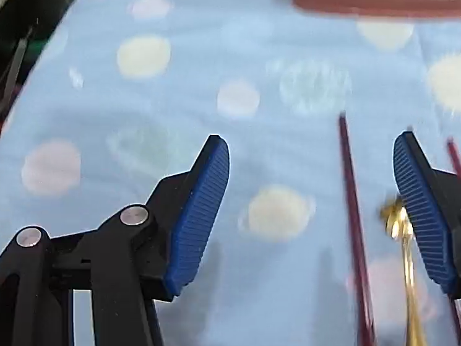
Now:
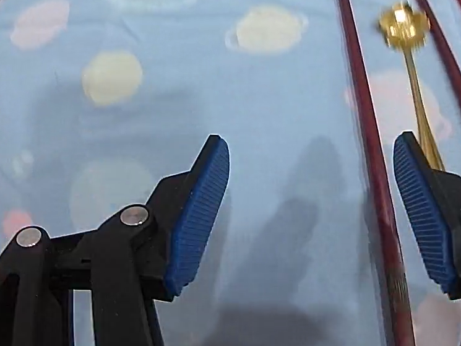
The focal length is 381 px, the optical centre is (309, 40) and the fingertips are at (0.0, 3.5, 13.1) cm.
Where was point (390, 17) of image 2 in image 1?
[393, 207]
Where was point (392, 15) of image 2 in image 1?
[395, 206]
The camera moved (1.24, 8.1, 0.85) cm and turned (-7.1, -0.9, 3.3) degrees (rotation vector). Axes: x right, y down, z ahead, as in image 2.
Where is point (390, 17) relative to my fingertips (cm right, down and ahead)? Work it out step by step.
Match in image 1: (393, 207)
Lens distortion: too large to triangulate
Depth ≈ 20.4 cm
Right of the camera = (x - centre x) × depth / focal length = (390 - 309) × 20.4 / 381 = 4.3 cm
Down from the camera = (y - centre y) × depth / focal length = (17 - 40) × 20.4 / 381 = -1.2 cm
From the fingertips = (right, down, depth) - fingertips = (4.3, -1.2, 20.4) - (0.0, 3.5, 13.1) = (4.3, -4.7, 7.3) cm
Would the fingertips close on that exact spot? no
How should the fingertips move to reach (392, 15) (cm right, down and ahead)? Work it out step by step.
Match in image 1: (395, 206)
Lens distortion: too large to triangulate
Depth ≈ 20.4 cm
Right of the camera = (x - centre x) × depth / focal length = (392 - 309) × 20.4 / 381 = 4.4 cm
Down from the camera = (y - centre y) × depth / focal length = (15 - 40) × 20.4 / 381 = -1.3 cm
From the fingertips = (right, down, depth) - fingertips = (4.4, -1.3, 20.4) - (0.0, 3.5, 13.1) = (4.4, -4.8, 7.3) cm
Would the fingertips close on that exact spot? no
